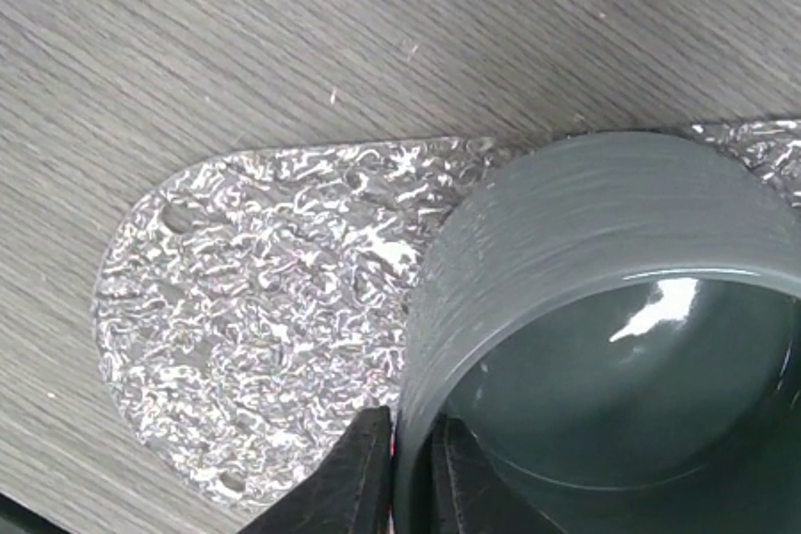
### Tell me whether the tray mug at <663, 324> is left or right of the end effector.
Looks like right.

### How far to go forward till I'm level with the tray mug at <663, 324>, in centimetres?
Close to 4.3cm.

